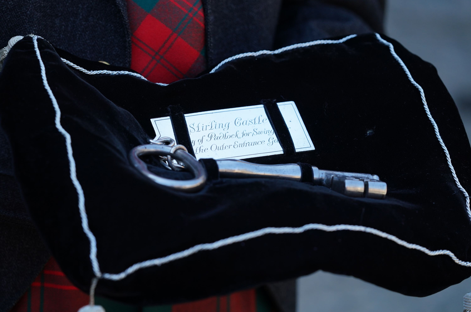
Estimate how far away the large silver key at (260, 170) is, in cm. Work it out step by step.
Opposite edges: (130, 161), (384, 198)
Physical size ≈ 22.0 cm
Size in pixels = √((384 - 130)² + (198 - 161)²) = 257 px
Focal length ≈ 1480 px
Depth = focal length · physical size / size in pixels = 1480 · 22.0 / 257 = 126.7 cm
